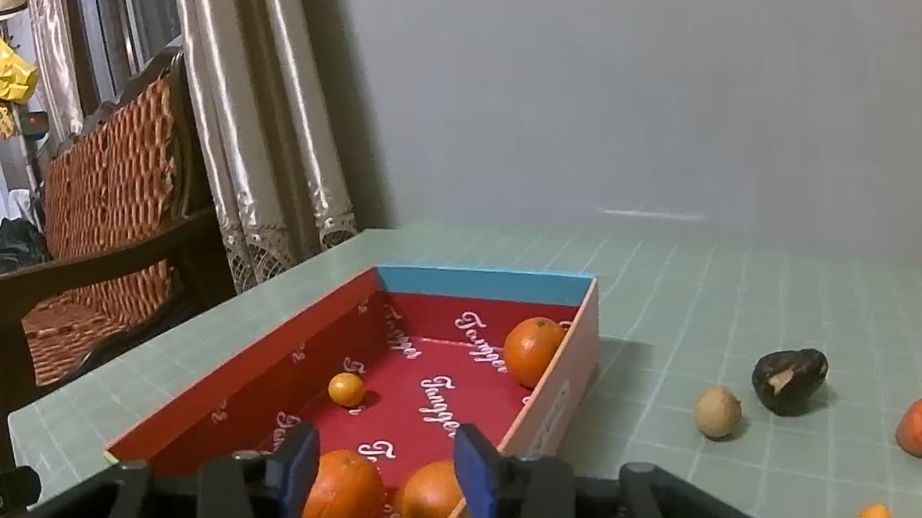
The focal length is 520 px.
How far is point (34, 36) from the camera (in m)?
1.566
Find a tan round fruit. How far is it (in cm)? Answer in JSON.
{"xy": [715, 409], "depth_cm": 21.2}
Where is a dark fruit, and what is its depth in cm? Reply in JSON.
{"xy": [785, 378], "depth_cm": 20.7}
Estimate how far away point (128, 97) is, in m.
1.057
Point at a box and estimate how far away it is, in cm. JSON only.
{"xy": [424, 334], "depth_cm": 38.0}
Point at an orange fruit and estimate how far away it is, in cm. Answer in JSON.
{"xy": [535, 340], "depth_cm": 28.5}
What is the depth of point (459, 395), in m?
0.308
